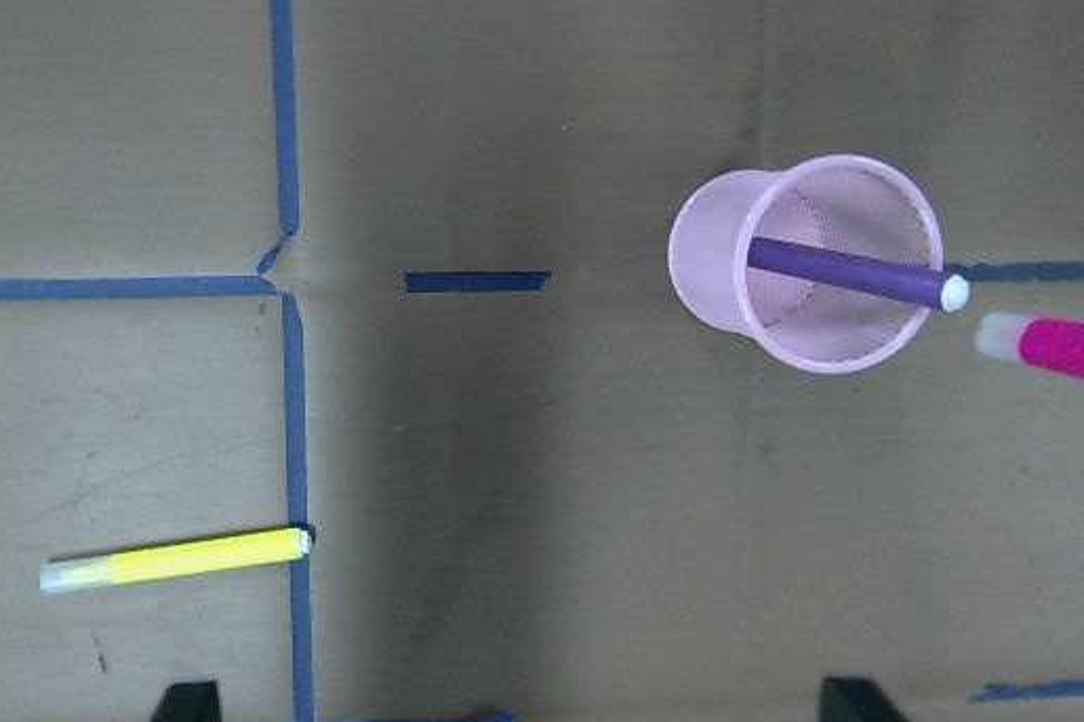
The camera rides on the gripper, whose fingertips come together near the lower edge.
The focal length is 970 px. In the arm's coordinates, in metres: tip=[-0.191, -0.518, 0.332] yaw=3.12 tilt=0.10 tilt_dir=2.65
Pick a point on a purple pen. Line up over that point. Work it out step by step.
Purple pen: pixel (904, 283)
Where the gripper would land: (415, 354)
Gap right in the image ~ 0.179 m
Gap up in the image ~ 0.045 m
Image right, in the arm's axes = (cos(yaw), sin(yaw)) = (cos(3.12), sin(3.12)) = (-1.000, 0.022)
Image up, in the arm's axes = (-sin(yaw), cos(yaw)) = (-0.022, -1.000)
Move = gap right * image right + gap up * image up = 0.179 * (-1.000, 0.022) + 0.045 * (-0.022, -1.000) = (-0.180, -0.041) m
New position = tip + move = (-0.191, -0.518) + (-0.180, -0.041) = (-0.371, -0.559) m
Length of the move = sqrt((-0.180)**2 + (-0.041)**2) = 0.185 m
Already lined up (within 0.02 m)? 0.185 >= 0.02, so no
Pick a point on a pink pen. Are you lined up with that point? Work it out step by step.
Pink pen: pixel (1064, 346)
Where the gripper would land: (415, 354)
Gap right in the image ~ 0.191 m
Gap up in the image ~ 0.031 m
Image right, in the arm's axes = (cos(yaw), sin(yaw)) = (cos(3.12), sin(3.12)) = (-1.000, 0.022)
Image up, in the arm's axes = (-sin(yaw), cos(yaw)) = (-0.022, -1.000)
Move = gap right * image right + gap up * image up = 0.191 * (-1.000, 0.022) + 0.031 * (-0.022, -1.000) = (-0.192, -0.027) m
New position = tip + move = (-0.191, -0.518) + (-0.192, -0.027) = (-0.383, -0.545) m
Length of the move = sqrt((-0.192)**2 + (-0.027)**2) = 0.194 m
Lined up (within 0.02 m)? 0.194 >= 0.02, so no
